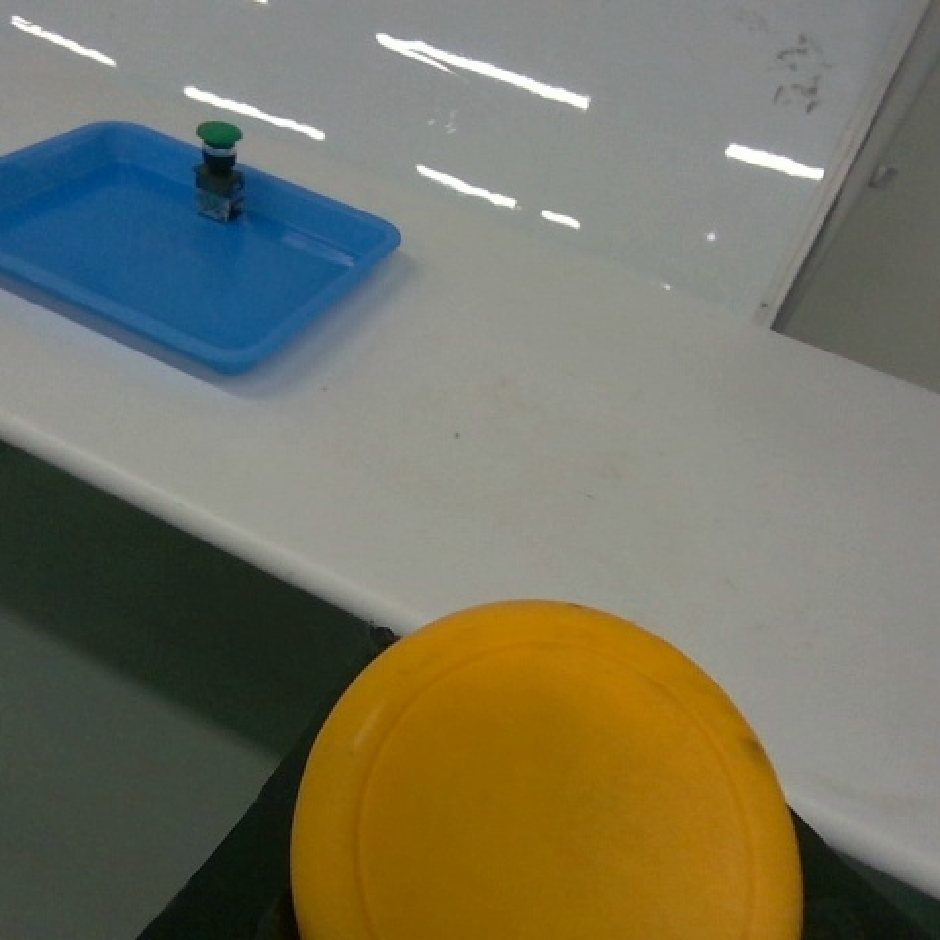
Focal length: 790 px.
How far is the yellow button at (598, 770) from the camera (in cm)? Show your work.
True size ≈ 4.0 cm
Opposite edges: (304, 770), (772, 770)
Apparent size = 772 - 304 = 468 px
Distance = focal length · true size / apparent size = 790 · 4.0 / 468 = 6.8 cm
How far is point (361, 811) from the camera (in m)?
0.063
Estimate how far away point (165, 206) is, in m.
0.697
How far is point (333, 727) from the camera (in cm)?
6.8
